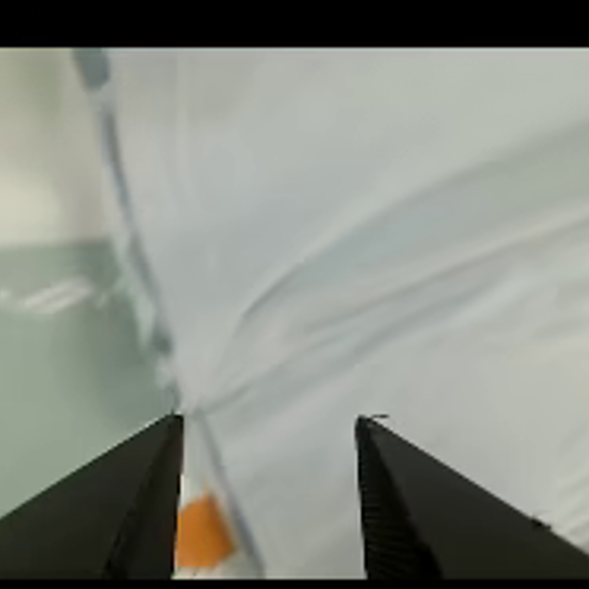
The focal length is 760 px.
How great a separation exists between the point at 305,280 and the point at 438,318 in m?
0.065

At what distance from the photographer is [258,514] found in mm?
310

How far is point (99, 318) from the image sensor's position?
0.804 feet

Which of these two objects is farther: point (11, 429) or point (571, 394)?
point (571, 394)

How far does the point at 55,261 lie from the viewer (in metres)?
0.231

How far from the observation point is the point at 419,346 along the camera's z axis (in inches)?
12.14

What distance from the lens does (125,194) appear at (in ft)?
0.760

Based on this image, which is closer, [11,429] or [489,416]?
[11,429]

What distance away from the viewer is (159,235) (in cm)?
24.2

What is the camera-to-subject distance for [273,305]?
27.1cm

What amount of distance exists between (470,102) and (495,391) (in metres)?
0.133

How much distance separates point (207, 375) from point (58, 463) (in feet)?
0.197

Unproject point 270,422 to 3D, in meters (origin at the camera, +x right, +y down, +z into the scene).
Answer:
(-0.009, 0.050, 0.292)

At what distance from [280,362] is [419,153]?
9.0 cm

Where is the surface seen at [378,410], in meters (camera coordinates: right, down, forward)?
(0.035, 0.048, 0.313)

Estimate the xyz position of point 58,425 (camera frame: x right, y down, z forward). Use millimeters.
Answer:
(-80, 45, 255)

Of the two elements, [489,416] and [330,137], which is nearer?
[330,137]

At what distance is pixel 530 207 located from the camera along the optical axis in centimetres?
30.2

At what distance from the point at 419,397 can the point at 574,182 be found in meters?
0.107

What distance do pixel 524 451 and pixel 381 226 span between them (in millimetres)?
155

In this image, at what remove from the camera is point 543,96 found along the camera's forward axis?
0.282m
